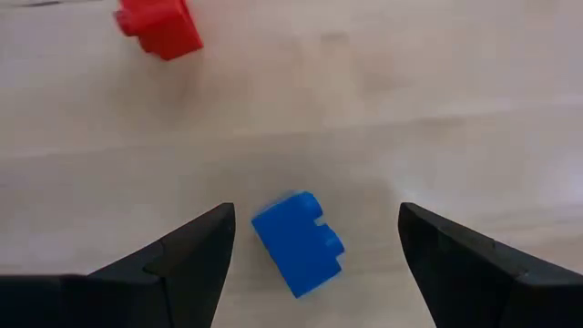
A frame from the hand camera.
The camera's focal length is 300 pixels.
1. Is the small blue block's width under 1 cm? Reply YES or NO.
NO
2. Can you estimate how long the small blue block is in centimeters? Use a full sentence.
The object referred to as the small blue block is roughly 3.6 cm long.
